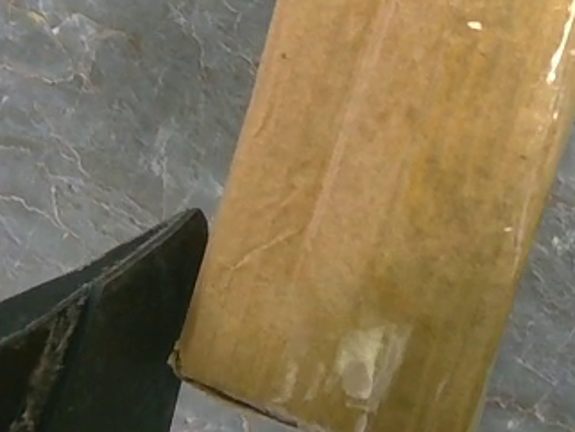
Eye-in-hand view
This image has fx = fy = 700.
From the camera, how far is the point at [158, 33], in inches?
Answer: 8.4 in
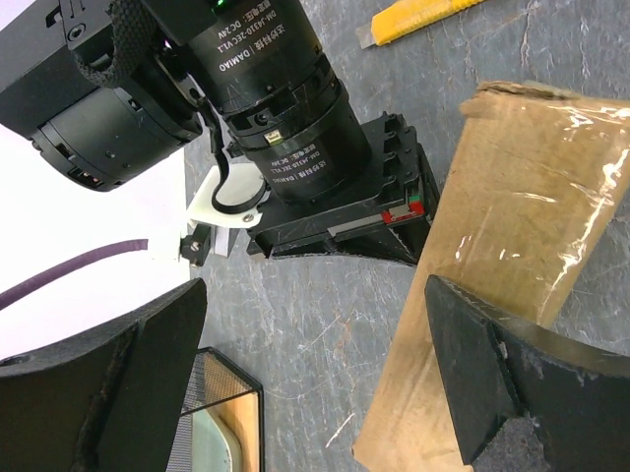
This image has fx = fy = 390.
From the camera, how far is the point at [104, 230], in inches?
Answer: 24.1 in
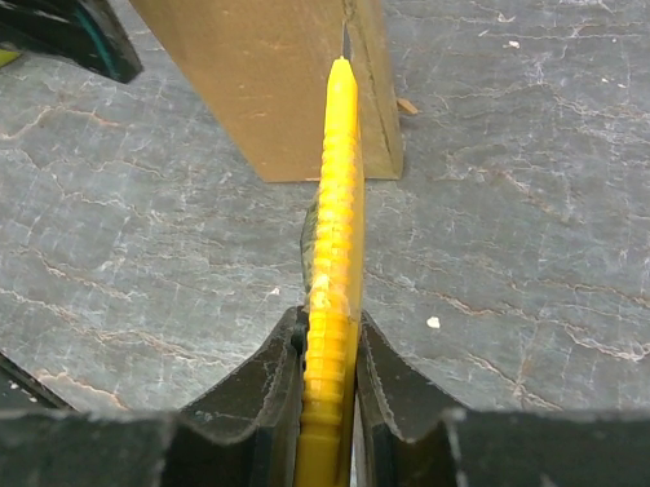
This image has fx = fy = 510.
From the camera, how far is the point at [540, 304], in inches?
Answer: 10.9 in
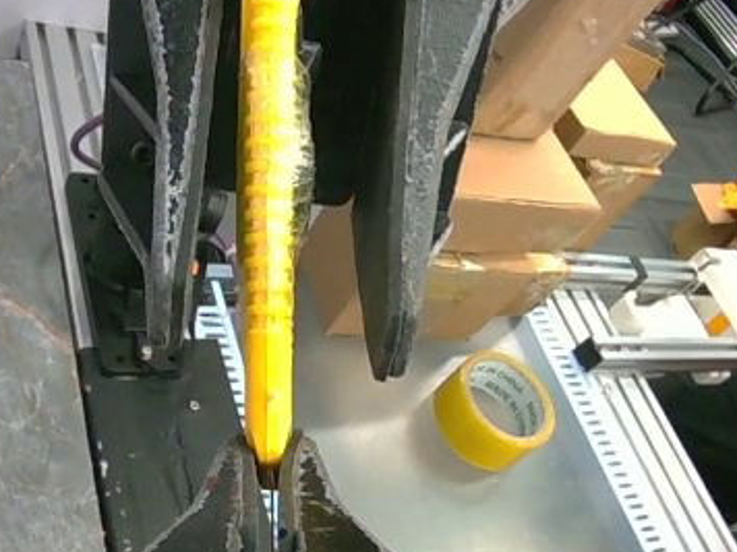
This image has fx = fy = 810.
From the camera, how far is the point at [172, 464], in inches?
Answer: 21.8 in
